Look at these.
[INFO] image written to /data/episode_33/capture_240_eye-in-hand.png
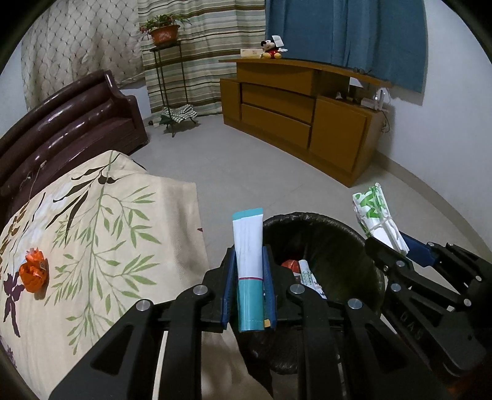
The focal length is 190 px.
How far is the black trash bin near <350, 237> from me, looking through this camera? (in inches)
11 inches.
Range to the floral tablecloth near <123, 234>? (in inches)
6 inches.
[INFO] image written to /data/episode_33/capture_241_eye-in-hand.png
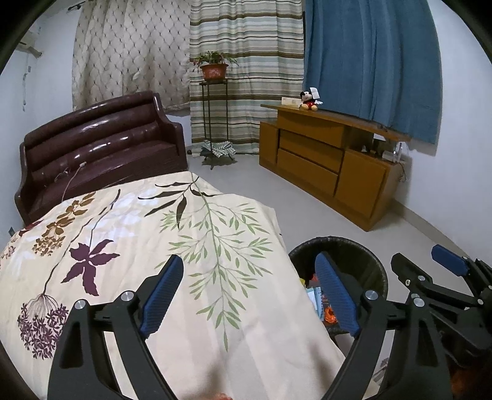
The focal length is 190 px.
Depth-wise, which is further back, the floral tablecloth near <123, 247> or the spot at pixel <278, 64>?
The spot at pixel <278, 64>.
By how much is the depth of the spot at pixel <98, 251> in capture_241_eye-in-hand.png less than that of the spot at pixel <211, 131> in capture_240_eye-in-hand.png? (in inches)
58 inches.
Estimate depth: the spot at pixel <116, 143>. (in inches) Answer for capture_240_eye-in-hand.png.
52 inches.
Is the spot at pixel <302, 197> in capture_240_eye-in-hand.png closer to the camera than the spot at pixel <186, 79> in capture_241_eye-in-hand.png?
Yep.
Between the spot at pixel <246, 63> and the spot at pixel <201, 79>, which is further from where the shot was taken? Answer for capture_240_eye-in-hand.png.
The spot at pixel <201, 79>.
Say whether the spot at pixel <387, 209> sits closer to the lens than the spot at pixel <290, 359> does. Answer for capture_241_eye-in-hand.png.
Nope.
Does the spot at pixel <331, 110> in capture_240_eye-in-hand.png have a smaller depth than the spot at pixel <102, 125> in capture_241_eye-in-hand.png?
Yep.
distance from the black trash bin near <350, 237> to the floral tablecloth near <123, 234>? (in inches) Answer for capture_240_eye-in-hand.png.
12 inches.
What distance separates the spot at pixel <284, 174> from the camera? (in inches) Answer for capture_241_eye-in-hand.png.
70 inches.
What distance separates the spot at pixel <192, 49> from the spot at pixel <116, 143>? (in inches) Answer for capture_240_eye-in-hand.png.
49 inches.
